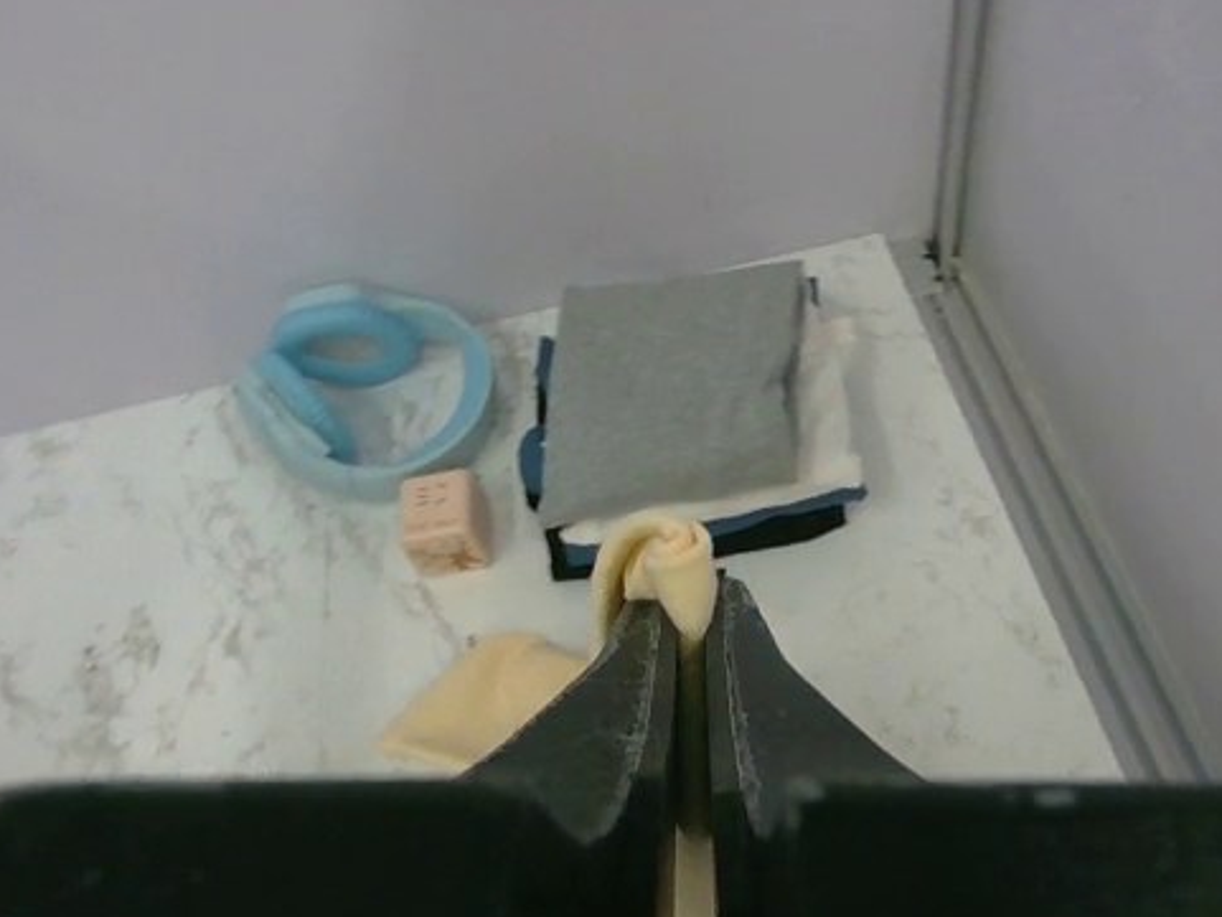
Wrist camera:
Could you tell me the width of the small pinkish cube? Somewhere near 6.0 centimetres.
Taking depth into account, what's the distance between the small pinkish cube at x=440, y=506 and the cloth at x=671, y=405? Somewhere around 18.8 centimetres.
